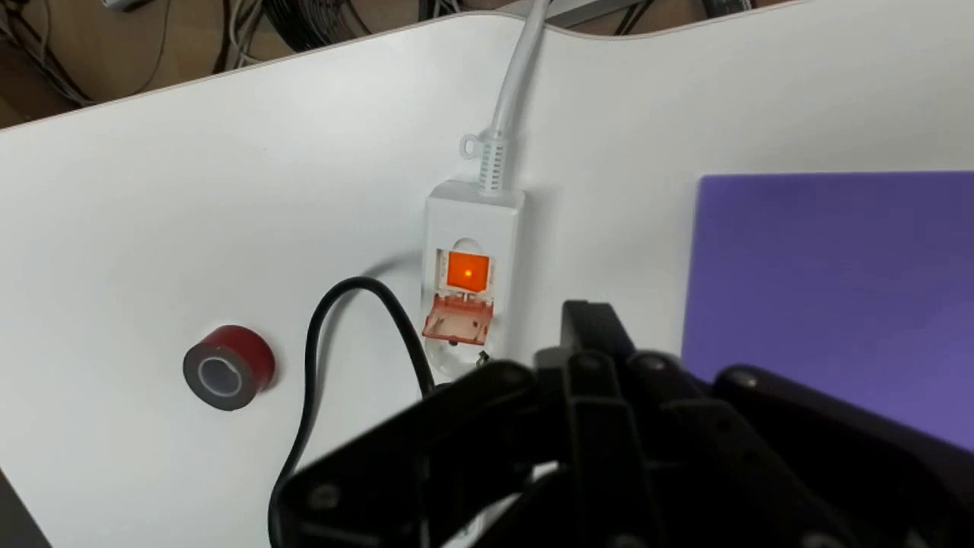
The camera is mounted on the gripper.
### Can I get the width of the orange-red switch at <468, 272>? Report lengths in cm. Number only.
2.2

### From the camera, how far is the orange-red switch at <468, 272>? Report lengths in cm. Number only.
29.0

